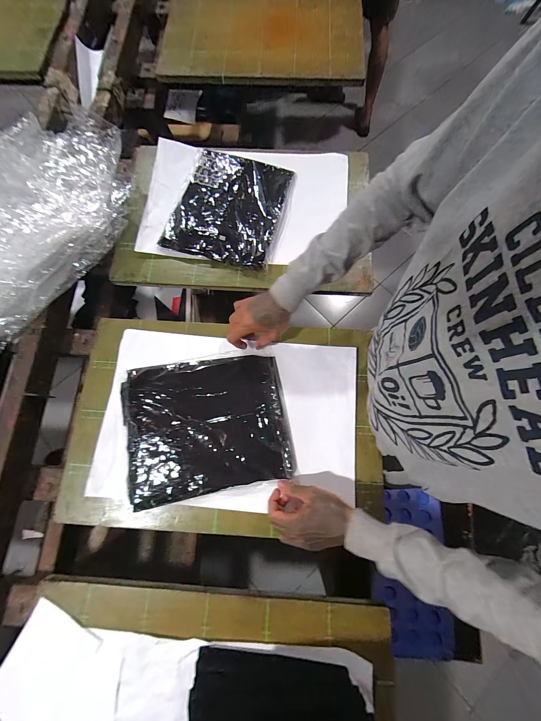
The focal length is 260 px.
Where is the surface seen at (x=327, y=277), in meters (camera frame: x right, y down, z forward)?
(0.095, -0.138, 0.437)

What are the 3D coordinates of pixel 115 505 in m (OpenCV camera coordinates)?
(-0.278, 0.261, 0.471)

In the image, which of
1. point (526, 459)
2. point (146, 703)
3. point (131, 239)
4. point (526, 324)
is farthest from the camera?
point (131, 239)

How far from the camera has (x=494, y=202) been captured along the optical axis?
21.9 centimetres

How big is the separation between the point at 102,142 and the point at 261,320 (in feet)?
1.815

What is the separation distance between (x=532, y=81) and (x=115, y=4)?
4.262 feet

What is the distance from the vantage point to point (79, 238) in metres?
0.527

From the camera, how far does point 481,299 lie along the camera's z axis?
0.215 metres

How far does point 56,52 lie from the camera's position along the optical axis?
2.280 ft

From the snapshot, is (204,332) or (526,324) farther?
(204,332)

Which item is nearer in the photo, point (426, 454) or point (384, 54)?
point (426, 454)

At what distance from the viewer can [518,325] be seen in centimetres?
18.9

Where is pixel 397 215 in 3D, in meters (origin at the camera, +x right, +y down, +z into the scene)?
(0.183, -0.208, 0.376)

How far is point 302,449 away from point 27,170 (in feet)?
2.669

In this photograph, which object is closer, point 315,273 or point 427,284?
point 427,284

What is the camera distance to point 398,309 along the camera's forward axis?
36.9 centimetres

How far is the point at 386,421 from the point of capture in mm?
378

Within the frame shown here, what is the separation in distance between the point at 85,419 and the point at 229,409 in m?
0.287

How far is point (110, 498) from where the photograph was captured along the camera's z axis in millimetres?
473

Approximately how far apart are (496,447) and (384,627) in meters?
0.403

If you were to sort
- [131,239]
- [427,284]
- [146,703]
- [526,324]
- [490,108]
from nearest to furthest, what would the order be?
[526,324]
[490,108]
[427,284]
[146,703]
[131,239]

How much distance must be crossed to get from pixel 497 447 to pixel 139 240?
711mm

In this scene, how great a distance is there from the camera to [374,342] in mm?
426
